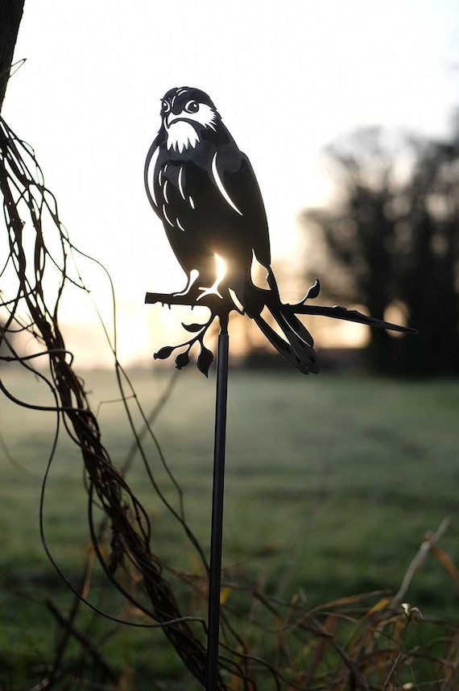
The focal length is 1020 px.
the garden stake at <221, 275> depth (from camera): 109.4 centimetres
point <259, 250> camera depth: 110.5 centimetres
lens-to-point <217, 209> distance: 107.4 centimetres
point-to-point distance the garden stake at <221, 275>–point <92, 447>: 23.1 centimetres
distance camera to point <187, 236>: 108.4 centimetres
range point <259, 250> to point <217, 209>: 6.8 centimetres
